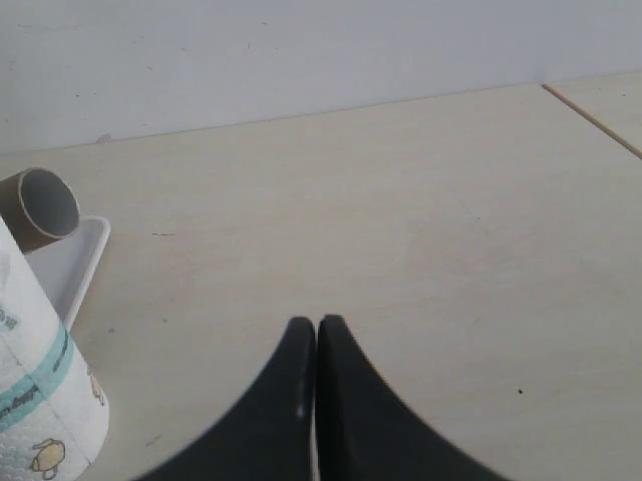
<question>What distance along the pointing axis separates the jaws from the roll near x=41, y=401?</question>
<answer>107 millimeters</answer>
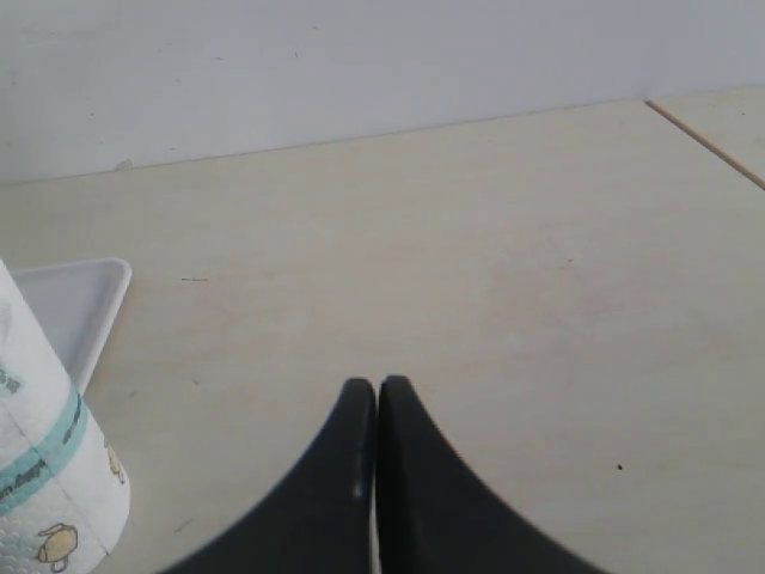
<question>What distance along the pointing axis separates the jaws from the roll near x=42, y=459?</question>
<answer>106 millimeters</answer>
